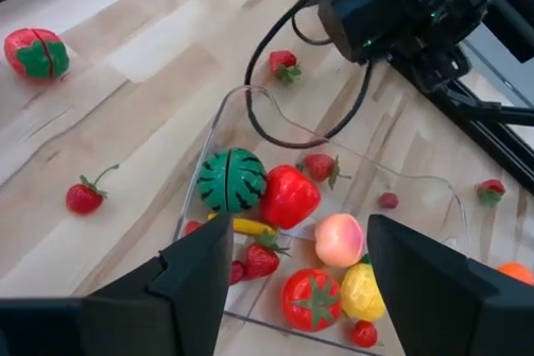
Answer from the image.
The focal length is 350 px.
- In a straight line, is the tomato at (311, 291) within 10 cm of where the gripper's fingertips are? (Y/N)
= N
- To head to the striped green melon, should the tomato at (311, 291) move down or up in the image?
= up
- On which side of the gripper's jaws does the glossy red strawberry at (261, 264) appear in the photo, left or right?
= left
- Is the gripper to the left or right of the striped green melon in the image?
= right
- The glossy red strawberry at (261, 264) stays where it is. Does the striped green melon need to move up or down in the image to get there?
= down
